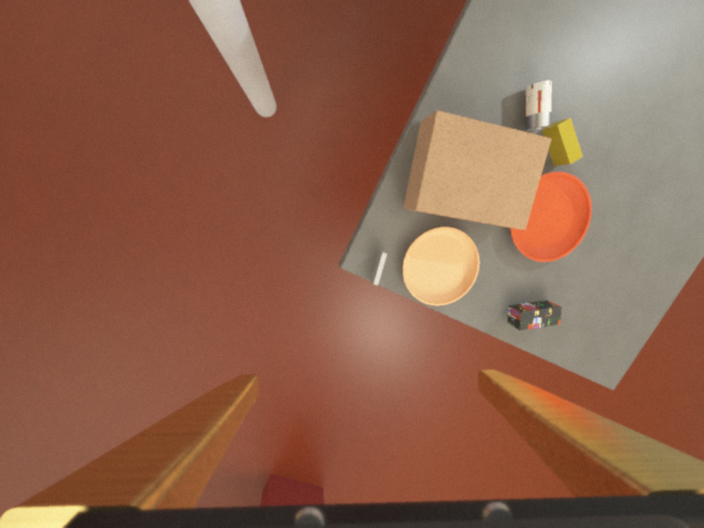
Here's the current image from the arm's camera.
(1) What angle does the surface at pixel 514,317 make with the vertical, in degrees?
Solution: 0
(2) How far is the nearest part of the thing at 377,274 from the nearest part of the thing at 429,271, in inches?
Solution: 1.2
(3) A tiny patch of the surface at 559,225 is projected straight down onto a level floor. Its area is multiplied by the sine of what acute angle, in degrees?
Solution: 90
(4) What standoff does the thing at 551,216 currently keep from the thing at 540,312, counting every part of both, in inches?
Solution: 3.1
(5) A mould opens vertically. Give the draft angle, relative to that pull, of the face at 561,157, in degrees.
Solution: 0
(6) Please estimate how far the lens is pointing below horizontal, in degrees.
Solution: 75
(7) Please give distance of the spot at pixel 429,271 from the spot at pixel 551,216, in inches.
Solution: 9.2
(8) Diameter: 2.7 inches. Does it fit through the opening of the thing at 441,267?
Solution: Yes.
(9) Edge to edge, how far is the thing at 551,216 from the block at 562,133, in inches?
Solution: 0.4
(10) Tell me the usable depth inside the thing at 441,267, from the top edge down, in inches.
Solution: 0.5
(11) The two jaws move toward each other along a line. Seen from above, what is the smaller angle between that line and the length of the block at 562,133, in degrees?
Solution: 61
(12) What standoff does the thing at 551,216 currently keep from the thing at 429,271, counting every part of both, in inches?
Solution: 2.5
